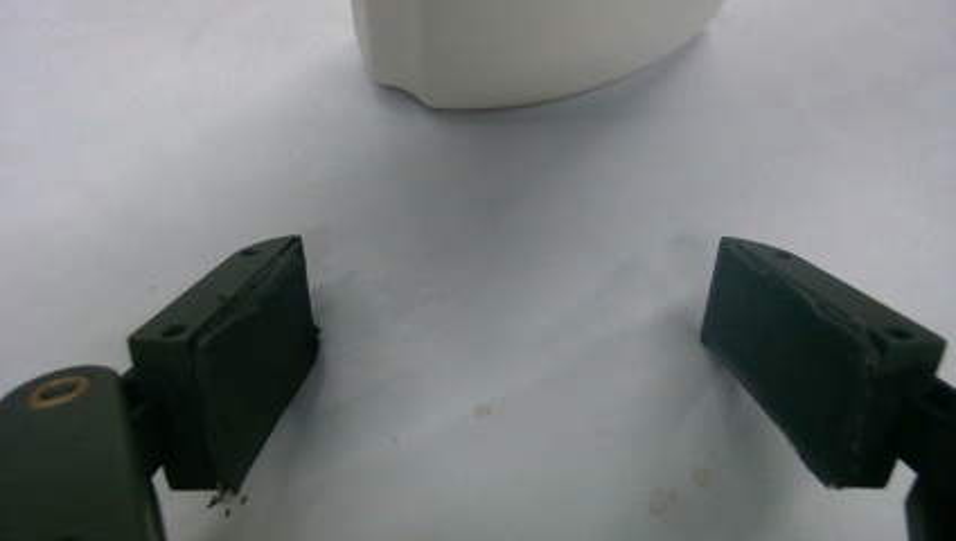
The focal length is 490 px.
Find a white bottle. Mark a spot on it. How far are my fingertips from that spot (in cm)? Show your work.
Where the fingertips would meet: pixel (519, 303), depth ≈ 11.4 cm
White bottle: pixel (476, 52), depth ≈ 11.0 cm
Forward = object depth - fingertip depth = 11.0 - 11.4 = -0.4 cm
Right of the fingertips ≈ -1.0 cm
Down from the fingertips ≈ -5.7 cm
Straight-line distance = √(forward² + right² + down²) = √((-0.4)² + (-1.0)² + (-5.7)²) = 5.8 cm
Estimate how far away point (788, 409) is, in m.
0.071
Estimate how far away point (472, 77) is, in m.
0.116
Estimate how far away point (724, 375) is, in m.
0.098
